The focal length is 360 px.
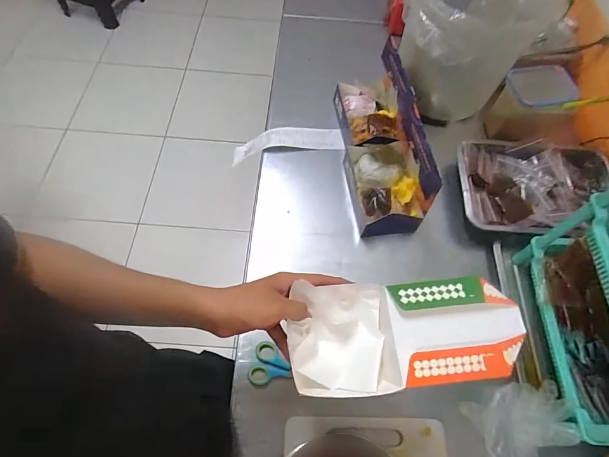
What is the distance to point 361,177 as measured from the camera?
682 millimetres

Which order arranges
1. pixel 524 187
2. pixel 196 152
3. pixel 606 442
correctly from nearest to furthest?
pixel 606 442 < pixel 524 187 < pixel 196 152

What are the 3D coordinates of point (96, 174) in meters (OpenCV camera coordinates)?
(-1.195, -0.308, 2.055)

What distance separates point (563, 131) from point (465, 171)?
25.0cm

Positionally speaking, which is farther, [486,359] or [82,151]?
[82,151]

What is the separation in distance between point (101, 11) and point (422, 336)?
2835 millimetres

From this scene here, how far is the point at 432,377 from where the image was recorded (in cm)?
36.8

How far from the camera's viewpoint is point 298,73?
1.093 metres

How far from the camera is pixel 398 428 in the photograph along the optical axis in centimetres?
52.5

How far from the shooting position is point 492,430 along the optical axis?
50.8cm

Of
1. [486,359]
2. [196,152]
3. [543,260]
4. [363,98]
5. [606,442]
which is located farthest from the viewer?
[196,152]

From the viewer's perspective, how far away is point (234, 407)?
52.7 centimetres

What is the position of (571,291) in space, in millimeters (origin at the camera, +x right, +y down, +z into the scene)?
(423, 99, 565)

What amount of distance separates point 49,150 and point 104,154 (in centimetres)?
31.8

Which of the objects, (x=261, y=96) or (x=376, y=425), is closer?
(x=376, y=425)

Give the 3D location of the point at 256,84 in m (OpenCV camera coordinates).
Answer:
(-0.283, -0.854, 2.114)

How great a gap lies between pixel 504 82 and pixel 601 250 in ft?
1.306

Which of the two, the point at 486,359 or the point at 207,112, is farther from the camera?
the point at 207,112

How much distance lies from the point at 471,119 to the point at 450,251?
0.312 m

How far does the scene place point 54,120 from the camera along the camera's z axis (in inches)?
93.20

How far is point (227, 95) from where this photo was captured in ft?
7.264

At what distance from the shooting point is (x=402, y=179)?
0.676 metres

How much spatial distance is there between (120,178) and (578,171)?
83.66 inches
